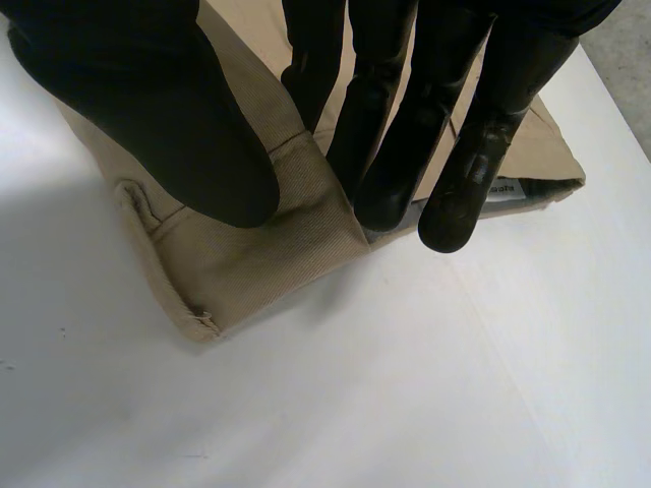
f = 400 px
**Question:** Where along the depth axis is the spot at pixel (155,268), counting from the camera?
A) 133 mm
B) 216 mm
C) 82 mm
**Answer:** A)

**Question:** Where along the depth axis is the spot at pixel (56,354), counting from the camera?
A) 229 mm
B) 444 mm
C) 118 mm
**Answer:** C)

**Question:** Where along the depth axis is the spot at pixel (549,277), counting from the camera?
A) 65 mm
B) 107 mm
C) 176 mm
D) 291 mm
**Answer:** D)

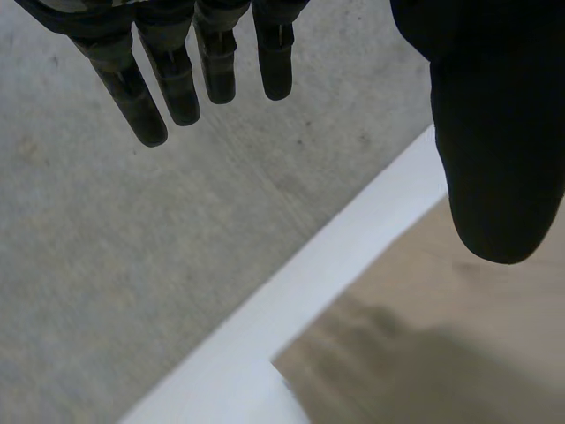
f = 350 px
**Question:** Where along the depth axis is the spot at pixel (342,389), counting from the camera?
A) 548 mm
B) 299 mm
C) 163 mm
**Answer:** B)

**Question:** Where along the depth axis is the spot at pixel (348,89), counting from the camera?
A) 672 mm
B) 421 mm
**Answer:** A)

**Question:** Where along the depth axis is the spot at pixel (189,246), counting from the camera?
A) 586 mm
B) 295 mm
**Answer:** A)

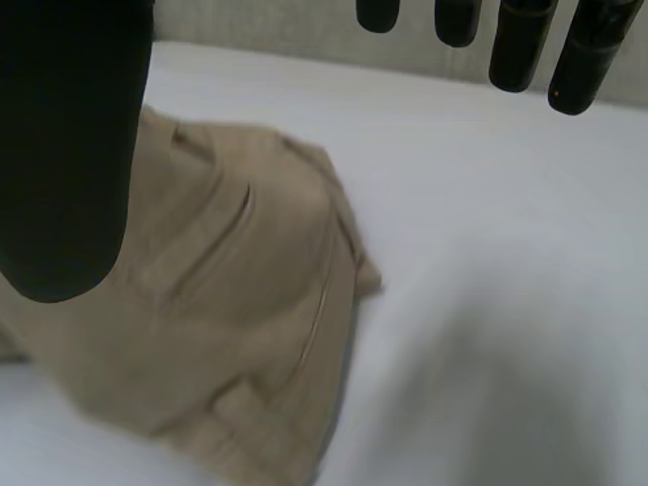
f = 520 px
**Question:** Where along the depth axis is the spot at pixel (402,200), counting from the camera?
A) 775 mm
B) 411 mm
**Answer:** B)

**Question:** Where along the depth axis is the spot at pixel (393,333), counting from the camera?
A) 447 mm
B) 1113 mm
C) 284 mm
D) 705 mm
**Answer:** C)

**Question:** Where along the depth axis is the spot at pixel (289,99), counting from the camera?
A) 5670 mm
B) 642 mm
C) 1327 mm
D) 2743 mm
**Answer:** B)

